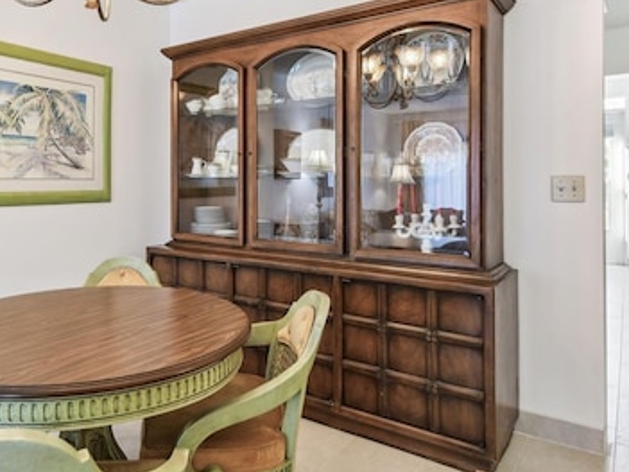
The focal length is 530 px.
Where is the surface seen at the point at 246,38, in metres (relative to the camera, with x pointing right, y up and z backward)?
(-0.39, 1.12, -2.89)

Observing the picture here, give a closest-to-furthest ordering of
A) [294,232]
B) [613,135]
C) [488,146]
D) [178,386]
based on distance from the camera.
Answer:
[178,386]
[488,146]
[294,232]
[613,135]

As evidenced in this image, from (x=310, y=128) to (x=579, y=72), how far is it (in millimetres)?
1248

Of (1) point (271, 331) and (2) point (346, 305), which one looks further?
(2) point (346, 305)

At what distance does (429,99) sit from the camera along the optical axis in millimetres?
2644

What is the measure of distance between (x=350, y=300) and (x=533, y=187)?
1.00 m

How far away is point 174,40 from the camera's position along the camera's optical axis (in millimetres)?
3676

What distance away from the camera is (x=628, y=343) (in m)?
4.37

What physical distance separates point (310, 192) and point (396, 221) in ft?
1.67

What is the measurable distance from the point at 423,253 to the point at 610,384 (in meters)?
1.71

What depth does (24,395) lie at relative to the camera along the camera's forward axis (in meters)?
1.13

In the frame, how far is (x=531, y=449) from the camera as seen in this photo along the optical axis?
2.70 m

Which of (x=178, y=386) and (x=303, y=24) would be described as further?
(x=303, y=24)

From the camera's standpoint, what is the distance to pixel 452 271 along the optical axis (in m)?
2.48

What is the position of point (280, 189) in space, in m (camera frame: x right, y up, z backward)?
(-0.21, 0.28, -3.08)

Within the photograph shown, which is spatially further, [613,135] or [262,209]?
[613,135]

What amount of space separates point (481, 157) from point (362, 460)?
1405mm

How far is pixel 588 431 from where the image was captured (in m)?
2.73

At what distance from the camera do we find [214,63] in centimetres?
304

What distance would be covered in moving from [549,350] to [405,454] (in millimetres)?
823

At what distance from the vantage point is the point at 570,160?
262 cm

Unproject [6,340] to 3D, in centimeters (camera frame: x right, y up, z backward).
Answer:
(-89, -30, -143)

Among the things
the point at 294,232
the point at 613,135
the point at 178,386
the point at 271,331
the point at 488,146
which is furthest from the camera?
the point at 613,135
